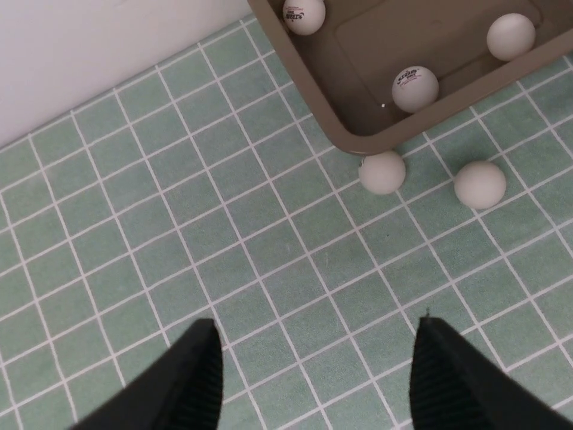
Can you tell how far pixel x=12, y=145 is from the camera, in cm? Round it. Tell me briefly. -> 55 cm from the camera.
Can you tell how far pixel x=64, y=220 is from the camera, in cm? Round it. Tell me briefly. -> 52 cm from the camera.
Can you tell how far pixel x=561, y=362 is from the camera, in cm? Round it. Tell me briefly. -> 41 cm from the camera.
